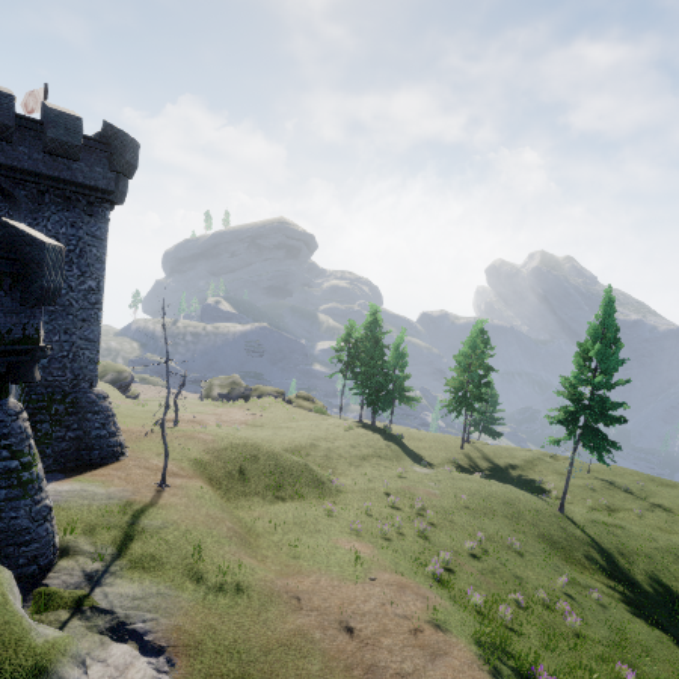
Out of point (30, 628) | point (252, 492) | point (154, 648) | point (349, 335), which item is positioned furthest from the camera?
point (349, 335)

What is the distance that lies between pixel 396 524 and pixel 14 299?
18.8m

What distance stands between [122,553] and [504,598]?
600 inches

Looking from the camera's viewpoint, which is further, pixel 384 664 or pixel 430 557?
pixel 430 557

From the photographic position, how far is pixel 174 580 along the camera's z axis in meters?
14.8

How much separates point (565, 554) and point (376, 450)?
1502 centimetres

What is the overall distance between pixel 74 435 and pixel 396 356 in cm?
3108

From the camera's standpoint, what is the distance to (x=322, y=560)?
18335 mm

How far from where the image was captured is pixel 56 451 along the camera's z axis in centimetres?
2191

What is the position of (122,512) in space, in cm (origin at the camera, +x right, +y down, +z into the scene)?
(-811, 654, 1788)

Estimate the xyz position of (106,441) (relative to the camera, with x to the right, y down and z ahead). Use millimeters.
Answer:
(-11238, 4998, 23121)

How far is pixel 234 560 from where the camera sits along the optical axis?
16535 mm

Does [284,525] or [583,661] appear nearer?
[583,661]

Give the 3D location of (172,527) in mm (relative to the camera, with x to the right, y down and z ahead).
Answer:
(-6165, 7013, 17625)

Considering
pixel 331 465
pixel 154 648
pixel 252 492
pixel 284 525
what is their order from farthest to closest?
1. pixel 331 465
2. pixel 252 492
3. pixel 284 525
4. pixel 154 648

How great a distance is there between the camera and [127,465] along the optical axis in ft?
74.4

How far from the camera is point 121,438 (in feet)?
78.6

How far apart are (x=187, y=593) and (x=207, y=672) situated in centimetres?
287

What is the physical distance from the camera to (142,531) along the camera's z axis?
16925mm

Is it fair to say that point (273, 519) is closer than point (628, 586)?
Yes

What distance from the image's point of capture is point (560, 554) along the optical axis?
2720 centimetres

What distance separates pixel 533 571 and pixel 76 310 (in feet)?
83.6

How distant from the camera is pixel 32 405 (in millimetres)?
21736
